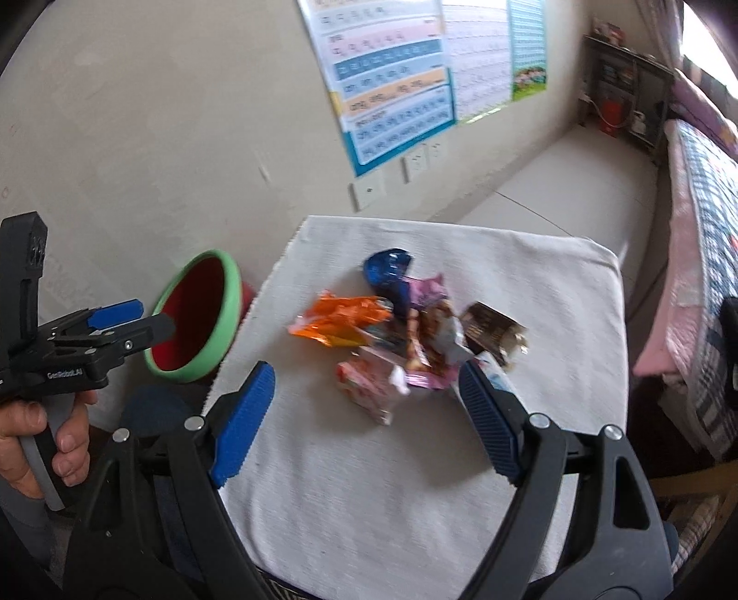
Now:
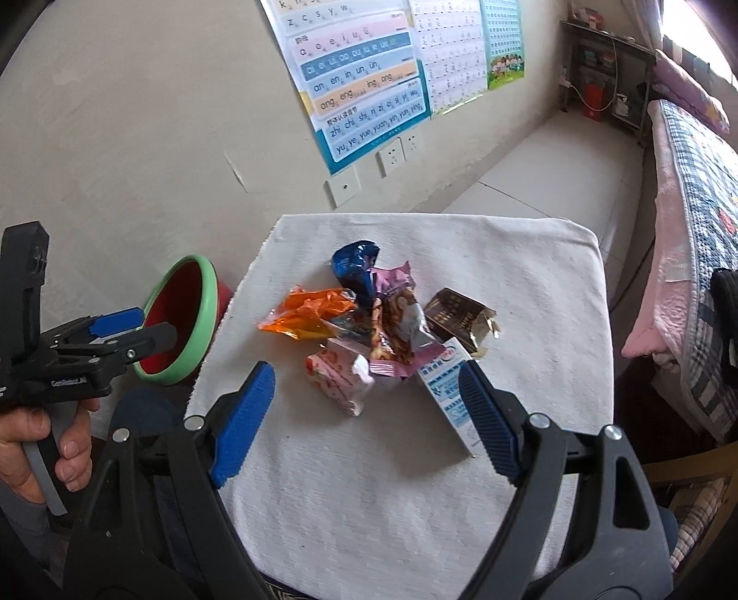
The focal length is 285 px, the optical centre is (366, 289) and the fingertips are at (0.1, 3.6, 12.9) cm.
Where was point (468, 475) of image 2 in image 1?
[491, 484]
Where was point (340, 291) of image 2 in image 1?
[375, 300]
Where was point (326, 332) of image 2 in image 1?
[360, 340]
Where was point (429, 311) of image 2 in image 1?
[462, 324]
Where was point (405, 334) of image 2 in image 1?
[440, 346]
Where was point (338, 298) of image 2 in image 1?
[374, 306]
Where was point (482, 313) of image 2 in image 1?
[511, 328]
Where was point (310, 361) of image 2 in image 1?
[341, 368]
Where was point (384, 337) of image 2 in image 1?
[420, 348]
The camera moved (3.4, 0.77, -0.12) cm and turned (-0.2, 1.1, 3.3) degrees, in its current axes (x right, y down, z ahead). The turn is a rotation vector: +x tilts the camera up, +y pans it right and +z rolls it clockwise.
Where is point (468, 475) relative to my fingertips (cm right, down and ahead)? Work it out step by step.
Same point in image 1: (491, 484)
Lens distortion: too large to triangulate
Depth by eye ≈ 22.1 cm
Right of the camera ≈ 10.0 cm
Down from the camera ≈ 18.1 cm
Offset = (right, down, depth) - fingertips = (10.0, 18.1, 22.1) - (0.1, 3.6, 12.9) = (9.9, 14.5, 9.2) cm
If I closed now, would that point be between the fingertips? no
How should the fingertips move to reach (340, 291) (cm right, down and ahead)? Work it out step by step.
Same point in image 1: (375, 300)
Lens distortion: small
Without the rotation = (375, 300) rotated by (0.2, -1.1, -3.3) degrees = (370, 299)
Parallax in x = 370 - 340 = 30 px
Pixels from centre = 370 - 366 = 4 px
Depth = (focal length × move right - pixels from centre × move ahead) / parallax = (285 × 3.4 - 4 × (-0.12)) / 30 = (969 - (-0.48)) / 30 = 969.48 / 30 = 32.3 cm
Right of the camera = (x - centre x) × depth / focal length = (340 - 366) × 32.3 / 285 = -2.9 cm
Down from the camera = (y - centre y) × depth / focal length = (291 - 289) × 32.3 / 285 = 0.2 cm
Offset = (right, down, depth) - fingertips = (-2.9, 0.2, 32.3) - (0.1, 3.6, 12.9) = (-3.0, -3.4, 19.4) cm
If I closed now, would that point be between the fingertips? no
